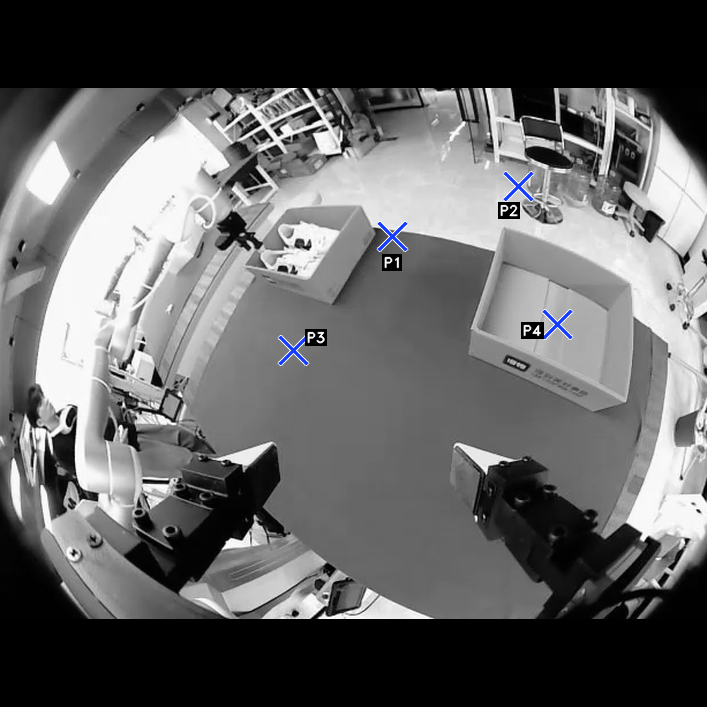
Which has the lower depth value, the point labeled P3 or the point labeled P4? The point labeled P4.
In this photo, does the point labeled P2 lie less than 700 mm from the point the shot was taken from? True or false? False.
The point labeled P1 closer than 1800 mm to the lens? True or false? True.
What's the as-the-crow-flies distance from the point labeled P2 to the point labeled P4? About 2068 mm.
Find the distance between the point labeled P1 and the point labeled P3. About 491 mm.
